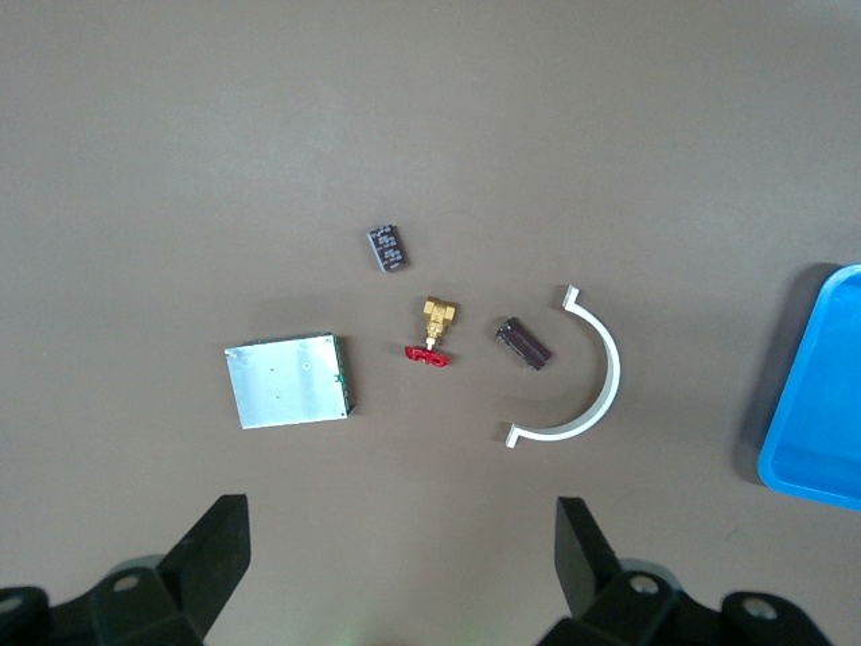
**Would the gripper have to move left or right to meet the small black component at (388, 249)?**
left

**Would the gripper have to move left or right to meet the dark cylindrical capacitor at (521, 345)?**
right

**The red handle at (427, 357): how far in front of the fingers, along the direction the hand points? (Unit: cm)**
41.7 cm

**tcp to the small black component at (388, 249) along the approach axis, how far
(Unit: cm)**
42.3 cm

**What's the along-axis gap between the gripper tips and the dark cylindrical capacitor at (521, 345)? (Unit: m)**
0.422 m

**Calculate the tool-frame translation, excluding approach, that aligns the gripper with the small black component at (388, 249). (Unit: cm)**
left 4.2 cm, then up 11.3 cm

